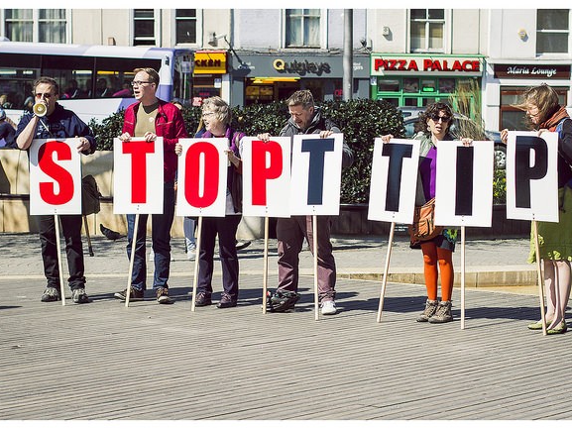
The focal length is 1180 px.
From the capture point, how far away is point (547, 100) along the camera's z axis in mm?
8885

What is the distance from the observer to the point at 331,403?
6.40 meters

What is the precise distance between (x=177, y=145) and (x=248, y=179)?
68 centimetres

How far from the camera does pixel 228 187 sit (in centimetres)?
1027

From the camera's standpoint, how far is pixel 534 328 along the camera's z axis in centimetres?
899

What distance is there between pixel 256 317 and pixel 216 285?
6.92 feet

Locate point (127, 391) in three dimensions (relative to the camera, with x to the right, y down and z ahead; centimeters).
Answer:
(-90, 101, 673)

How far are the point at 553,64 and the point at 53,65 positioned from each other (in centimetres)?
1880

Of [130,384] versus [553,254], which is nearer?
[130,384]

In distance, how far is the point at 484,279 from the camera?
12134mm

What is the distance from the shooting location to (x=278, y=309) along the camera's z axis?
32.6 feet

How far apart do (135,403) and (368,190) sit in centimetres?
970

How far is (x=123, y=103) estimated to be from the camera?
106ft

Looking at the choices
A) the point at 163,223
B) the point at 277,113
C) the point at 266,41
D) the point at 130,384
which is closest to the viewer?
the point at 130,384

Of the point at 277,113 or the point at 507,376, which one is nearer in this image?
the point at 507,376

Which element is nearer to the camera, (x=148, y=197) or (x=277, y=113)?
(x=148, y=197)

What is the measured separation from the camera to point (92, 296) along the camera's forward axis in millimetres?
10927

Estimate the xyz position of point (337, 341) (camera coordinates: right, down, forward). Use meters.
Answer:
(0.37, 0.91, 8.49)

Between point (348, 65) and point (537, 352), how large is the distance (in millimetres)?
20489

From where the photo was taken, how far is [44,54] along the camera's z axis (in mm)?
31876

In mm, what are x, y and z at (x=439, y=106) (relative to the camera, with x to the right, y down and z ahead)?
(1219, -857, 9351)

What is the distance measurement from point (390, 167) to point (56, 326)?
2921 millimetres

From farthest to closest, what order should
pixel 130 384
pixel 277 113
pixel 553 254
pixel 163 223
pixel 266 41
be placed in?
pixel 266 41, pixel 277 113, pixel 163 223, pixel 553 254, pixel 130 384
